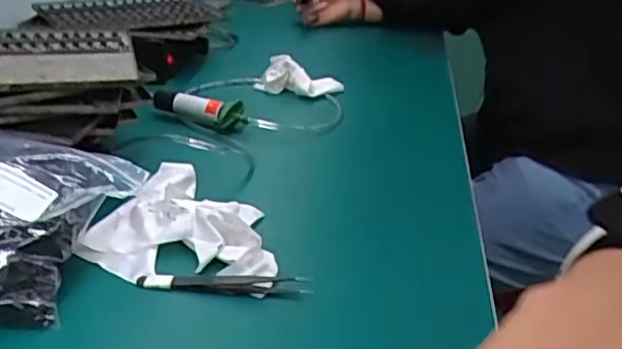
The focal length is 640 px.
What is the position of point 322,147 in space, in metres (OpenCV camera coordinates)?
(0.013, -0.032, 0.751)

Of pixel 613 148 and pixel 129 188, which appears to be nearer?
pixel 129 188

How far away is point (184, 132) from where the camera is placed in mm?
739

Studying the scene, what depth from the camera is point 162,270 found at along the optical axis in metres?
0.47

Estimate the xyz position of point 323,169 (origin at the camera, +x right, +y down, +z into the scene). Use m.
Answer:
(0.015, -0.006, 0.789)

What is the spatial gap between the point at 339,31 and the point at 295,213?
493 millimetres

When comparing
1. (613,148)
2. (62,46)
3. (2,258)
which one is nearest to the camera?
(2,258)

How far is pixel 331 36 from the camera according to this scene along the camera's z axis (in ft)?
3.98

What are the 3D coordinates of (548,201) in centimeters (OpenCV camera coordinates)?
(35.3, 4.0, 95.1)

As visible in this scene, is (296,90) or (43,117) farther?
(296,90)

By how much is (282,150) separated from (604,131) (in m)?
0.60

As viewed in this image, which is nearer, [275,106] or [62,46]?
[62,46]

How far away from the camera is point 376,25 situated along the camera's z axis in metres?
1.18

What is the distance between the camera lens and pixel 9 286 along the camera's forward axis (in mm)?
408

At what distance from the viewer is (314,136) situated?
73.2 centimetres

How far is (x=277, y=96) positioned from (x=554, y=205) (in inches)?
17.50

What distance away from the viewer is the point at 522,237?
36.40 inches

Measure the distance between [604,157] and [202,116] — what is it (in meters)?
0.71

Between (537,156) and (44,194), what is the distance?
2.532 feet

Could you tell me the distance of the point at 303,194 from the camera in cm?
81.7

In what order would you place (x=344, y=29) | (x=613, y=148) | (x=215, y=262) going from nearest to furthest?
1. (x=215, y=262)
2. (x=613, y=148)
3. (x=344, y=29)

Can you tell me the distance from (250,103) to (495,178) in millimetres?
387

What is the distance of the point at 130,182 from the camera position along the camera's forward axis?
19.97 inches
